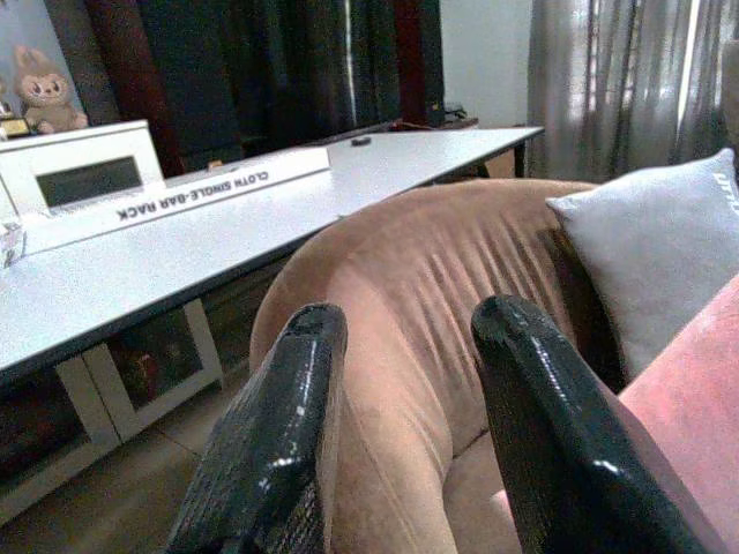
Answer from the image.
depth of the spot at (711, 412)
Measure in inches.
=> The distance between the camera and the spot at (711, 412) comes out to 10.5in.
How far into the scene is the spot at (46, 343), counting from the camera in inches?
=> The spot at (46, 343) appears at a camera distance of 18.5in.
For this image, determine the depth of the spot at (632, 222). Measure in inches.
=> Relative to the camera, the spot at (632, 222) sits at a depth of 26.0in.
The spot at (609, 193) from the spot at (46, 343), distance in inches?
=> The actual distance between the spot at (609, 193) and the spot at (46, 343) is close to 28.9in.
